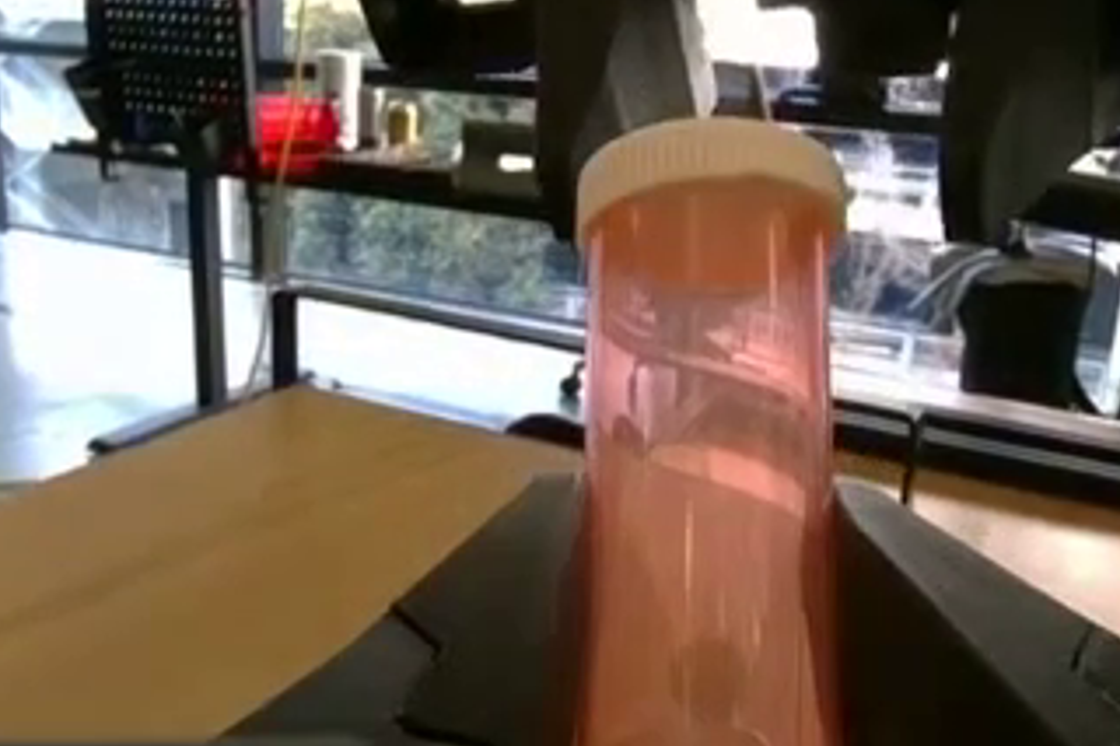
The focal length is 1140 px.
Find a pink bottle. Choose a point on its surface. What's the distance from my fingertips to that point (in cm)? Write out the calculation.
Where the fingertips would meet: at (713, 531), depth ≈ 11.0 cm
Pink bottle: at (712, 197), depth ≈ 10.8 cm
Forward = object depth − fingertip depth = 10.8 − 11.0 = -0.2 cm
Right of the fingertips ≈ 0.0 cm
Down from the fingertips ≈ -3.2 cm
Distance = √(forward² + right² + down²) = √((-0.2)² + 0.0² + (-3.2)²) = 3.2 cm
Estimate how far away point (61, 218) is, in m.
4.69
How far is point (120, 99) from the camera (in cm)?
250.7
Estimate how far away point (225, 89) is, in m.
2.40
